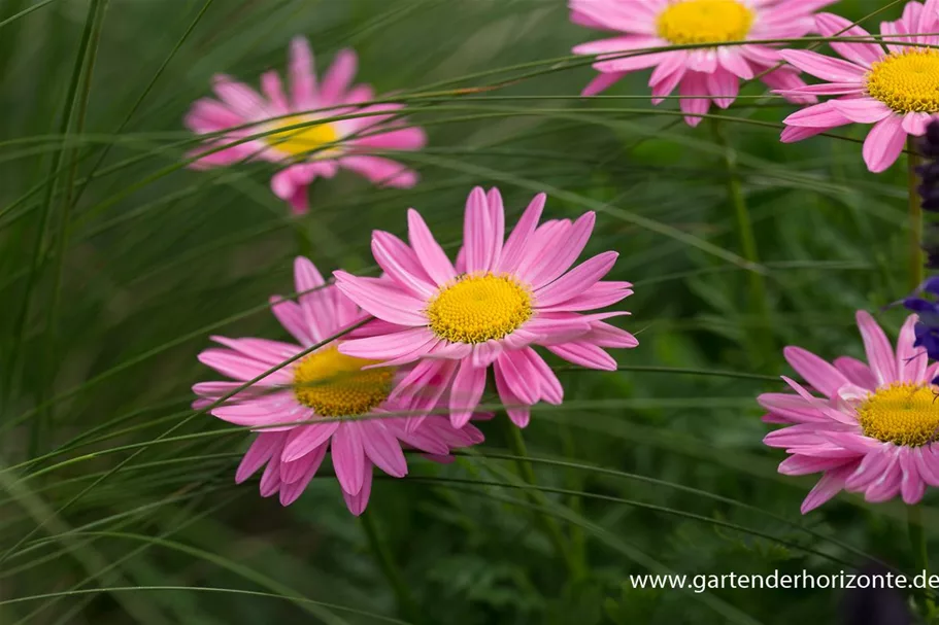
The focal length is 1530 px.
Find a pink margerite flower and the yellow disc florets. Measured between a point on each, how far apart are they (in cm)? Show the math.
Pink margerite flower: pixel (489, 308), depth ≈ 28.0 cm
Yellow disc florets: pixel (479, 308), depth ≈ 28.1 cm
Offset in the image plane ≈ 0.2 cm
Depth offset = 28.1 − 28.0 = 0.1 cm
Total distance = √(offset in the image plane² + depth offset²) = √(0.2² + 0.1²) = 0.2 cm
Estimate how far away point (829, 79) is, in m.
0.289
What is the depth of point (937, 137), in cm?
24.8
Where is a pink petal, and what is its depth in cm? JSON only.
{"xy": [387, 344], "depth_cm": 27.7}
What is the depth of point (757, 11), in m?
0.349
